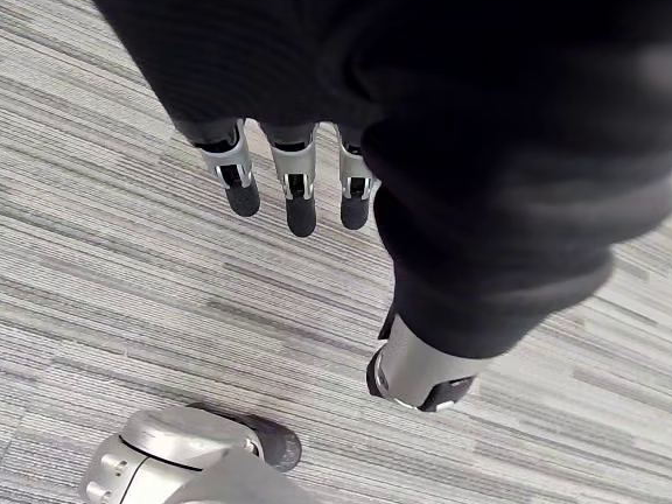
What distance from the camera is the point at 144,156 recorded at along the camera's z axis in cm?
58.3

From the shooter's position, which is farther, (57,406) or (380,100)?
(57,406)

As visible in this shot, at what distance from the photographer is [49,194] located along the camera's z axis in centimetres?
53.0

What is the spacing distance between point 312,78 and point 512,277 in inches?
2.21

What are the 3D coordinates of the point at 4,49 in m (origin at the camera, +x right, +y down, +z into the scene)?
(-0.515, -0.313, 0.567)

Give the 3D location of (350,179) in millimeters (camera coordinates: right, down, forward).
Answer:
(7, -34, 166)

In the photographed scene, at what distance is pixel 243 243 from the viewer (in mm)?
589

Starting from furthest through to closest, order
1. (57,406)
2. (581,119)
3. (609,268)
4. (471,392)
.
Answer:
(471,392) > (57,406) > (609,268) > (581,119)

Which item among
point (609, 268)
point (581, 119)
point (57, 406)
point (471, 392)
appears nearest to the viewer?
point (581, 119)

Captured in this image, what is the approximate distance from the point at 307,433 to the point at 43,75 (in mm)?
697

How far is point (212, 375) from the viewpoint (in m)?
0.523

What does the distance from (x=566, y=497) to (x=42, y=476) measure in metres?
0.857

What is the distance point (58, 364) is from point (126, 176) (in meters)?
0.288

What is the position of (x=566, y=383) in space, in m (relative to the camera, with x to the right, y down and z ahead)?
(0.477, 0.272, 0.704)

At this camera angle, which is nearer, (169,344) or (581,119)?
(581,119)

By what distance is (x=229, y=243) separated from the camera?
22.95 inches

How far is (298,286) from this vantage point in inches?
23.44

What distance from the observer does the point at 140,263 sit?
1.762 feet

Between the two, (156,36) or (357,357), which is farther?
(357,357)

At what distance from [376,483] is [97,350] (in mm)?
466

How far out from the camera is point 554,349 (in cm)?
71.8

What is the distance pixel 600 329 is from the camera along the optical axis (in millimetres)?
768

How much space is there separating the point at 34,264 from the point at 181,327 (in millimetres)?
213
